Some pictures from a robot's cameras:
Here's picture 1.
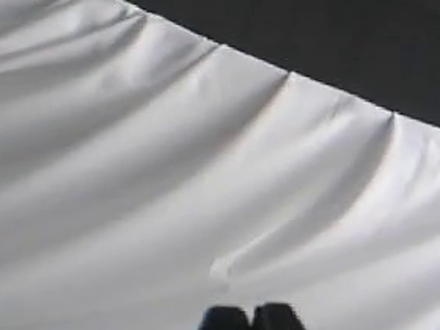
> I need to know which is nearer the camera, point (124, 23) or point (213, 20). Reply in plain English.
Point (124, 23), by the look of it.
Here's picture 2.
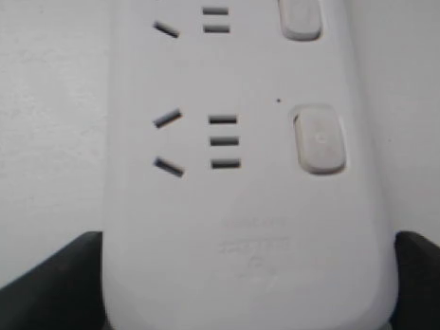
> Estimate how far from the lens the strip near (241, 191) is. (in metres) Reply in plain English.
The strip near (241, 191) sits about 0.12 m away.
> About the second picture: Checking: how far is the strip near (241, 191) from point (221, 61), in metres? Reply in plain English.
Somewhere around 0.04 m.
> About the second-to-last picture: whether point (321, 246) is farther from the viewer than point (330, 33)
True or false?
false
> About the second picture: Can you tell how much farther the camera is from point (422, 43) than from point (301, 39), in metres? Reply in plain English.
Close to 0.03 m.
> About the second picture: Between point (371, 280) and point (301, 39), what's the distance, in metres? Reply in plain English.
~0.07 m
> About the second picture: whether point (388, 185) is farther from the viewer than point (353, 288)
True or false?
true
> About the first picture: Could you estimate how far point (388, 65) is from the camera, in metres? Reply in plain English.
It's 1.69 m away.
